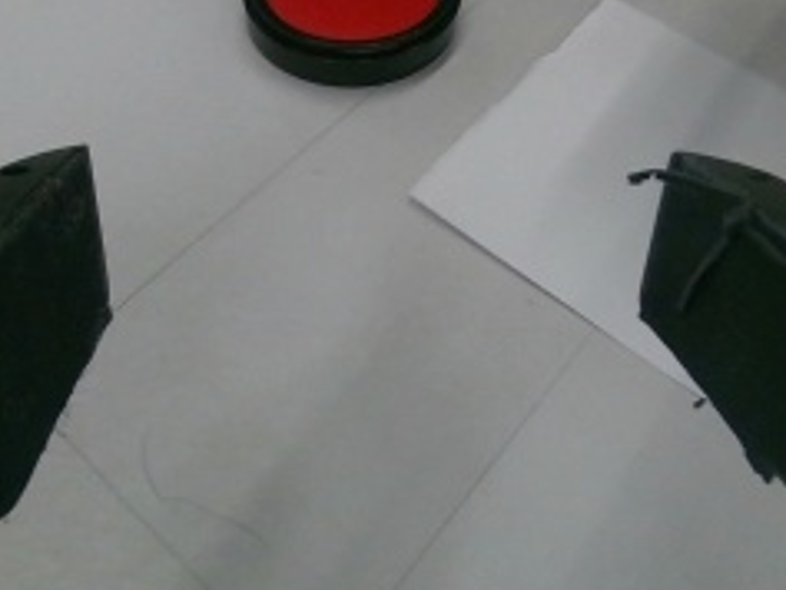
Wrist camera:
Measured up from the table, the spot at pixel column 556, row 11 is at 0.0 inches.
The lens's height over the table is 6.3 inches.
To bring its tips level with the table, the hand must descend 2.8 inches.
